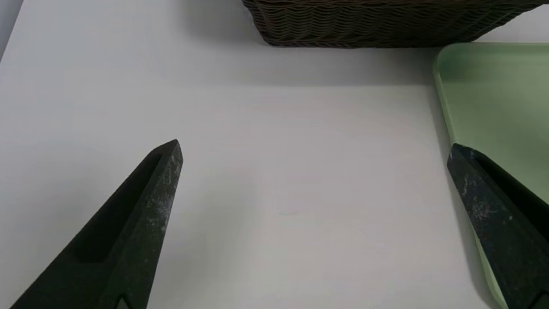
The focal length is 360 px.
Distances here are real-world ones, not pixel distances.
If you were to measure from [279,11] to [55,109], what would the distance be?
8.76 inches

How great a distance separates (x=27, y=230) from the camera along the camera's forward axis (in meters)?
0.286

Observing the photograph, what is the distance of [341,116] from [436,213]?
120 mm

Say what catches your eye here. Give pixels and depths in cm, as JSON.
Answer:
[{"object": "dark basket", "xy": [375, 16], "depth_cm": 31.2}]

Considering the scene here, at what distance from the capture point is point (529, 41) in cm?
38.6

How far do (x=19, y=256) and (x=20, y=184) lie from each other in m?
0.062

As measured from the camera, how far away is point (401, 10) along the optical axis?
0.299 m

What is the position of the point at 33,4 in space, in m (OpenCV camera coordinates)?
(-0.258, -0.160, 0.395)

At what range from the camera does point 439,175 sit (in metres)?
0.311

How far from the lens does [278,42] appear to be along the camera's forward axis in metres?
0.363

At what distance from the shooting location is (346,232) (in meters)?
0.288

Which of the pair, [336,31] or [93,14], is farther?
[93,14]

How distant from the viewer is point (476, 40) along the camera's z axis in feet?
1.255

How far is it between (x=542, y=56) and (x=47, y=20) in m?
0.523

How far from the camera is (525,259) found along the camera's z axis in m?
0.082

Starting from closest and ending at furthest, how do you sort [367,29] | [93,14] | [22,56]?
[367,29] < [22,56] < [93,14]

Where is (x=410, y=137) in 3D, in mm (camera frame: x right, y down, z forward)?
(126, -16, 328)

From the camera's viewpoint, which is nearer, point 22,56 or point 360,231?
point 360,231
